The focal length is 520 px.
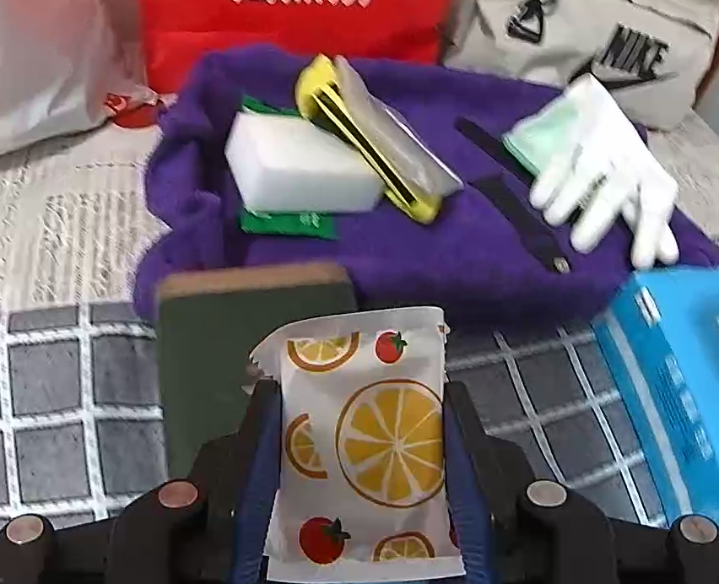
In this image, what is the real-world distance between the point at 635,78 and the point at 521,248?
0.824 feet

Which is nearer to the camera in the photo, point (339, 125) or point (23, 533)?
point (23, 533)

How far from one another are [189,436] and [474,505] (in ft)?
0.346

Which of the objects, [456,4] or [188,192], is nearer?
[188,192]

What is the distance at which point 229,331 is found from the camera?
182 millimetres

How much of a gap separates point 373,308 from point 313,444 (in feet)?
0.420

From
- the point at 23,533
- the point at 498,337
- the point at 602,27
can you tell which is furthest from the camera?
the point at 602,27

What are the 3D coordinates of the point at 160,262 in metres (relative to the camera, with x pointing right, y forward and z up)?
(-0.084, 0.208, 0.012)

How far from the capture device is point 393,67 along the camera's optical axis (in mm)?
361

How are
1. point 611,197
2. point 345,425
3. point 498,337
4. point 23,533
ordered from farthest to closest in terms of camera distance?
point 611,197 > point 498,337 > point 345,425 > point 23,533

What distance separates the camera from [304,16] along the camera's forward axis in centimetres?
32.7

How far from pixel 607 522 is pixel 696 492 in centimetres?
19.8

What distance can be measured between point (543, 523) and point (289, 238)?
0.231 metres

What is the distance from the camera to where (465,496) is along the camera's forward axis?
0.091 meters

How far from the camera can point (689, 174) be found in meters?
0.432

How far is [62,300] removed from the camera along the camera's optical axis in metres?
0.243

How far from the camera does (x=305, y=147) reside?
0.877ft

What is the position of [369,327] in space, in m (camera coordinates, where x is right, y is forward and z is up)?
(0.002, 0.121, -0.008)

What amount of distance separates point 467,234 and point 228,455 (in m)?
0.249

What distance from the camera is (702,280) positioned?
0.828 feet

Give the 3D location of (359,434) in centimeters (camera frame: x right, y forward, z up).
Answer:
(0.0, 11.3, -3.2)

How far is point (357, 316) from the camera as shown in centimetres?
12.4

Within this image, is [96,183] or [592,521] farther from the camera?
[96,183]
